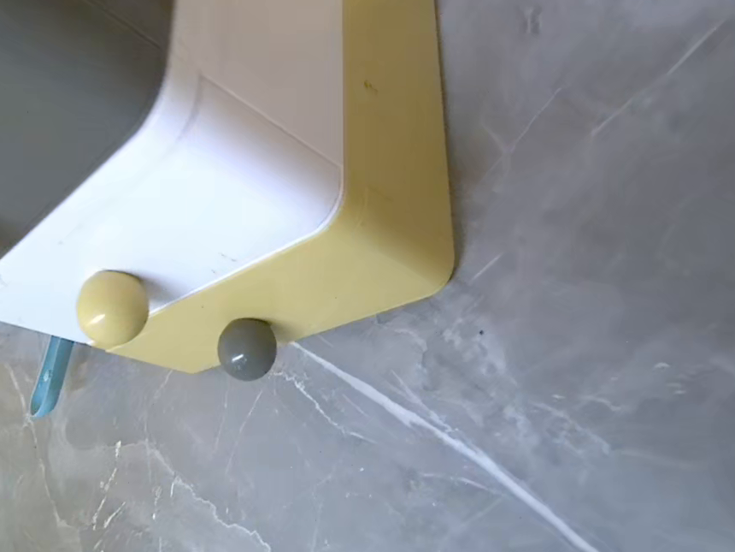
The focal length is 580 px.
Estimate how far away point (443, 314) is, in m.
0.246
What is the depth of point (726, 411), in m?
0.168
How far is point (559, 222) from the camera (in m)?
0.221
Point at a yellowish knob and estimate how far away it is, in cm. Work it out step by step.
Pixel: (112, 302)
Edges: (112, 271), (112, 347)
Apparent span = 347 - 271 = 76 px
Physical span ≈ 2.8 cm
Depth = focal length · physical span / apparent span = 580 · 2.8 / 76 = 21.4 cm
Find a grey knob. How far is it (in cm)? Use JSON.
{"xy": [249, 337], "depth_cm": 26.9}
